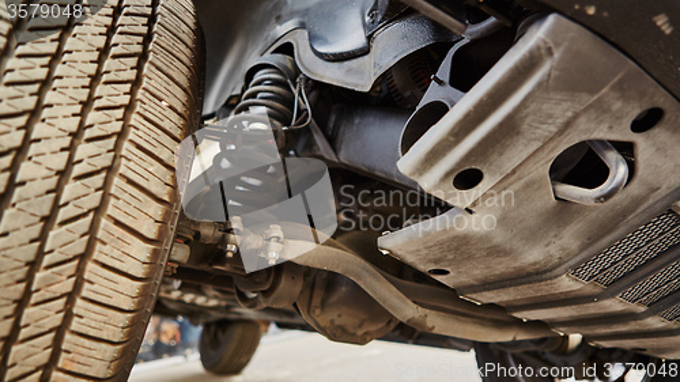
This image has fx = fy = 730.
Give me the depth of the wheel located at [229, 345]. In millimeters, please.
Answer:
4868 mm
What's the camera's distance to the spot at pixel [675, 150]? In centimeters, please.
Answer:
186.9 cm
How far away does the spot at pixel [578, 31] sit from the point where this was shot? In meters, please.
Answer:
1.694 m
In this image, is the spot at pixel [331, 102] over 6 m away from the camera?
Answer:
no
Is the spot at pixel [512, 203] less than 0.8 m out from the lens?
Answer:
no
